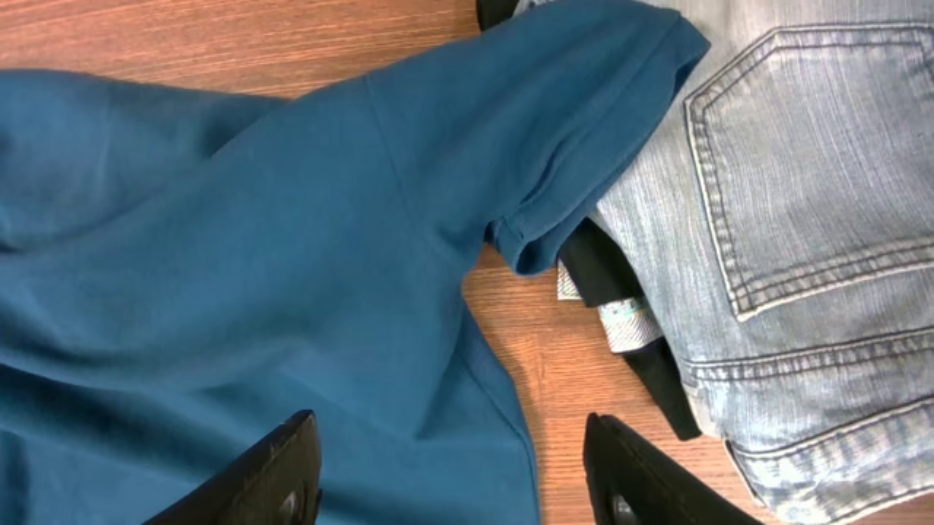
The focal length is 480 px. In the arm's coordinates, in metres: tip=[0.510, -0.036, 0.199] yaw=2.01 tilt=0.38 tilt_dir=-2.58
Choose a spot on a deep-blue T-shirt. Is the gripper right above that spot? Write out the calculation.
Deep-blue T-shirt: at (219, 248)
Spot straight below the gripper: (479, 299)
Gap right in the picture: about -0.154 m
Gap up in the picture: about 0.032 m
Picture right, in the arm's axes = (cos(yaw), sin(yaw)) = (cos(2.01), sin(2.01)) = (-0.425, 0.905)
Picture up, in the arm's axes = (-sin(yaw), cos(yaw)) = (-0.905, -0.425)
Move = gap right * picture right + gap up * picture up = -0.154 * (-0.425, 0.905) + 0.032 * (-0.905, -0.425) = (0.036, -0.153) m
Target = tip + move = (0.510, -0.036) + (0.036, -0.153) = (0.546, -0.189) m
Distance to move = sqrt(0.036^2 + (-0.153)^2) = 0.157 m
Lined up (within 0.02 m)? 0.157 >= 0.02, so no
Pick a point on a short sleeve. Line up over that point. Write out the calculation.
Short sleeve: at (585, 101)
Spot straight below the gripper: (479, 299)
Gap right in the picture: about 0.048 m
Gap up in the picture: about 0.099 m
Picture right, in the arm's axes = (cos(yaw), sin(yaw)) = (cos(2.01), sin(2.01)) = (-0.425, 0.905)
Picture up, in the arm's axes = (-sin(yaw), cos(yaw)) = (-0.905, -0.425)
Move = gap right * picture right + gap up * picture up = 0.048 * (-0.425, 0.905) + 0.099 * (-0.905, -0.425) = (-0.110, 0.001) m
Target = tip + move = (0.510, -0.036) + (-0.110, 0.001) = (0.400, -0.035) m
Distance to move = sqrt((-0.110)^2 + 0.001^2) = 0.110 m
Lined up before the move (within 0.02 m)? 0.110 >= 0.02, so no
